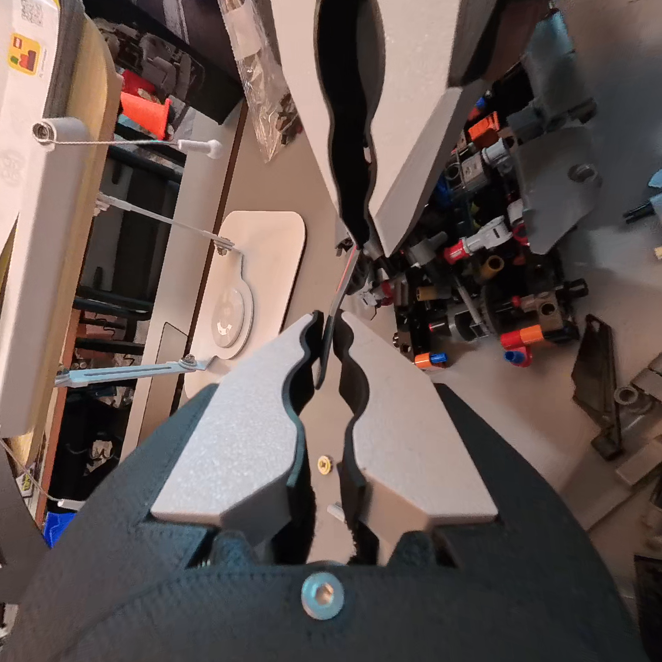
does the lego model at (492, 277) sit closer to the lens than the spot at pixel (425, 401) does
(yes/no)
No
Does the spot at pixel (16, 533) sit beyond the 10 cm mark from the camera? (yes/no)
Yes
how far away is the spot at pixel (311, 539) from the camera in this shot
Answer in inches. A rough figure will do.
Depth: 10 in.
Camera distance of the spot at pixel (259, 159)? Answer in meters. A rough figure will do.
Somewhere near 0.39 m.
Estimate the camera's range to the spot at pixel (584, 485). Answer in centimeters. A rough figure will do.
About 14 cm.
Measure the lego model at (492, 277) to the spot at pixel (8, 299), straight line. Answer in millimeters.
It comes to 270 mm.
